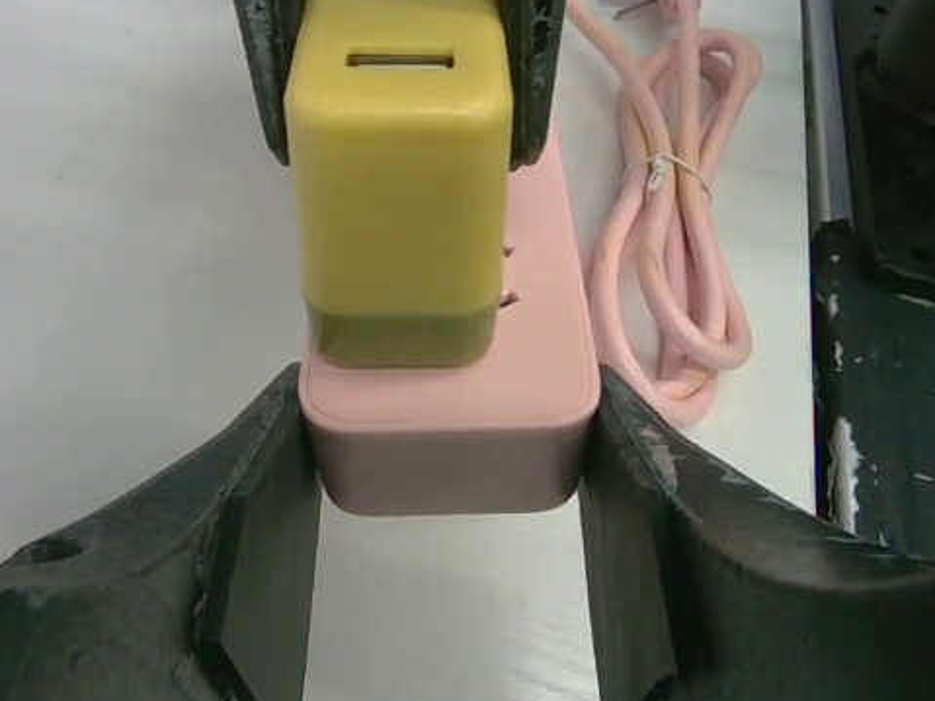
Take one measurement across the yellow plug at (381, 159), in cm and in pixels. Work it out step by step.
True span: about 2.5 cm
Edges: (291, 159), (508, 159)
Span in pixels = 508 - 291 = 217 px
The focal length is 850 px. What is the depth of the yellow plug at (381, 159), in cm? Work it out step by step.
Distance from the camera = focal length * true span / span in pixels = 850 * 2.5 / 217 = 9.8 cm
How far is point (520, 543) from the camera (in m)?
0.203
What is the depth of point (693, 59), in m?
0.308
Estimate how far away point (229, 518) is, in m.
0.083
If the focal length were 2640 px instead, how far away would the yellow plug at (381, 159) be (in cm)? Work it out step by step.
Distance from the camera = focal length * true span / span in pixels = 2640 * 2.5 / 217 = 30.4 cm
